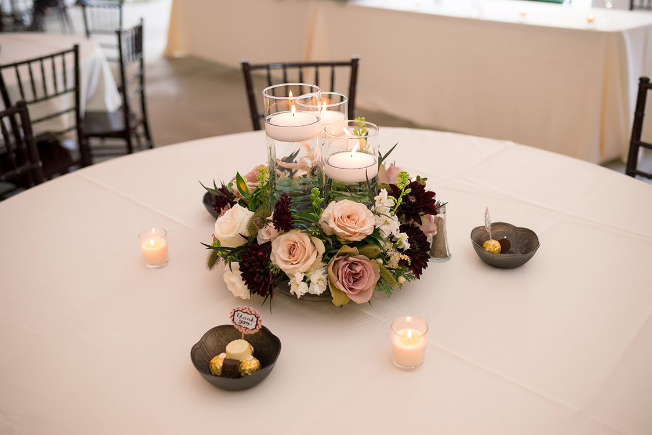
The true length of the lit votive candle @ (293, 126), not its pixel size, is 86 mm.
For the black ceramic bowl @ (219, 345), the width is 129 mm.
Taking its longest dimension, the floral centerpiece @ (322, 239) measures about 355 mm.
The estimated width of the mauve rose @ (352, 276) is 77 mm.
